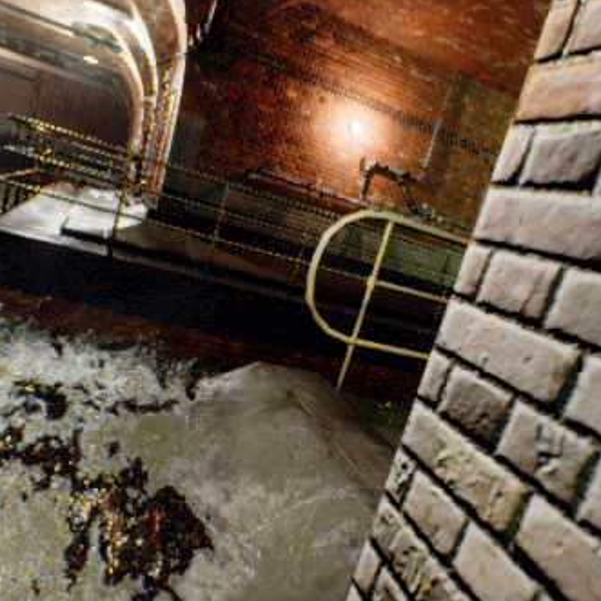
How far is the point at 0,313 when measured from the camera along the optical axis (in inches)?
289

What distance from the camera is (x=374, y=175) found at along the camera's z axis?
35.6 ft

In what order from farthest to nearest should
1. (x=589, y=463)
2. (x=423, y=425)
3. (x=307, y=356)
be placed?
1. (x=307, y=356)
2. (x=423, y=425)
3. (x=589, y=463)

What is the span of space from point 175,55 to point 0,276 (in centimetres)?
757

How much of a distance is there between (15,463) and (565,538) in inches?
86.7

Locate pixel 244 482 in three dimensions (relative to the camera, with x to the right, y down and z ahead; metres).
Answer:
(-0.22, 0.74, 2.29)

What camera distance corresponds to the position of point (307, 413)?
279 centimetres

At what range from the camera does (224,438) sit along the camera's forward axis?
2666 mm

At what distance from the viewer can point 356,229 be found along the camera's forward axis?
36.0ft

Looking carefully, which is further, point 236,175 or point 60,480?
point 236,175

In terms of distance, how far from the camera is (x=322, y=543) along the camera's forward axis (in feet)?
6.09

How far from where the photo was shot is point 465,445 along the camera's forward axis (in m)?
0.85

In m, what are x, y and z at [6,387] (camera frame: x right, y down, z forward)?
(-3.78, 1.16, 7.54)

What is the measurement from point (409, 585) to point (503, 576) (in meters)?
0.22

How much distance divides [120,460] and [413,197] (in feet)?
31.3

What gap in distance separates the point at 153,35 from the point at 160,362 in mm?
8815

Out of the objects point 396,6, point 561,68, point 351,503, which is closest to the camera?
point 561,68

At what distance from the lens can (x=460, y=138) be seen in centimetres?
1116

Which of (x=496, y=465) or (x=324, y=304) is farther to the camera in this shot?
(x=324, y=304)

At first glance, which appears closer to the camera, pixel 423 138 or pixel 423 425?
pixel 423 425

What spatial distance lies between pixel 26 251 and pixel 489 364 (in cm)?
735

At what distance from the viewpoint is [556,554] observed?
66cm

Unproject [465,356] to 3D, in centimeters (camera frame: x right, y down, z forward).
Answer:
(26, 9, 90)
